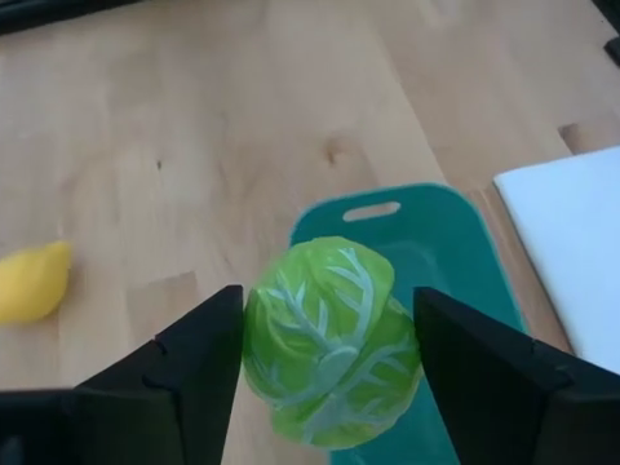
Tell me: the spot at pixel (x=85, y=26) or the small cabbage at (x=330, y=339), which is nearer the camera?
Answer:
the small cabbage at (x=330, y=339)
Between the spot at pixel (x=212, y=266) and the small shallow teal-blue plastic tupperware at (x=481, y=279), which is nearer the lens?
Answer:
the small shallow teal-blue plastic tupperware at (x=481, y=279)
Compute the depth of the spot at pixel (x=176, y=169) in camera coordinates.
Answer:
312 millimeters
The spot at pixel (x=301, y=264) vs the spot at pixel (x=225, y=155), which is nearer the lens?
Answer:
the spot at pixel (x=301, y=264)
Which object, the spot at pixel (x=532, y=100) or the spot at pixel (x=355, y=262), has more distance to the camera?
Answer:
the spot at pixel (x=532, y=100)
